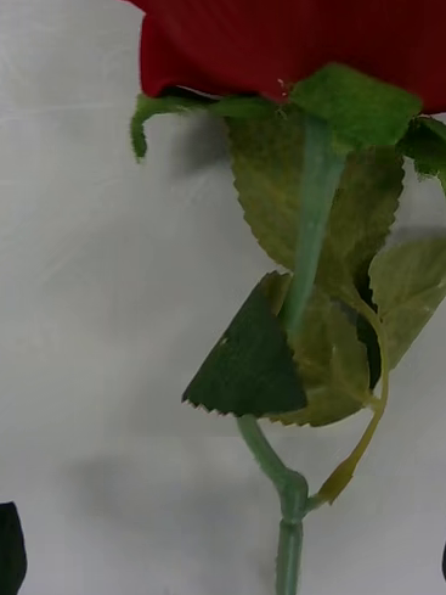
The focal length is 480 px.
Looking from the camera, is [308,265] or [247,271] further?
[247,271]

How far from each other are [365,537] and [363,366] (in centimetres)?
7.4

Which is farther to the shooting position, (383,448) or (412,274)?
(383,448)

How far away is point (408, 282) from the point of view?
113mm

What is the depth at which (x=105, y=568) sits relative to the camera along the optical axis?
143mm

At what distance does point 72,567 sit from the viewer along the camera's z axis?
14.2cm

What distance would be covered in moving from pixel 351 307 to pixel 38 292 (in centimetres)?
7.4

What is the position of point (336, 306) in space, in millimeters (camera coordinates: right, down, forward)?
(24, 2, 99)

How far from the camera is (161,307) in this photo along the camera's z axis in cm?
11.9

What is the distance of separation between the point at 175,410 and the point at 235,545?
0.049 meters

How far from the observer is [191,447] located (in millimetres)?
132

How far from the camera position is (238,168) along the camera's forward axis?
0.099m

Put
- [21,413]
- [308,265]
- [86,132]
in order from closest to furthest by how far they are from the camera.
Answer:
[308,265], [86,132], [21,413]

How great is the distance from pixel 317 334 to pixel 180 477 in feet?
0.213

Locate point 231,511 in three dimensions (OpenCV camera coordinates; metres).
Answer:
(0.003, 0.062, 0.139)

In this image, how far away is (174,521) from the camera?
0.139 m

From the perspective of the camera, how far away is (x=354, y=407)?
101 mm

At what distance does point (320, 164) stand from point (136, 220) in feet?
0.164

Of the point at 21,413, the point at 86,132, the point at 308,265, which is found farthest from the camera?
the point at 21,413

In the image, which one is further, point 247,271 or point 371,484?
point 371,484

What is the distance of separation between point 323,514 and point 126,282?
3.50 inches

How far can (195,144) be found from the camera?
108 millimetres

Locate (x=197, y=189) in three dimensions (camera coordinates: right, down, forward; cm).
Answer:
(-0.6, -2.5, 11.1)
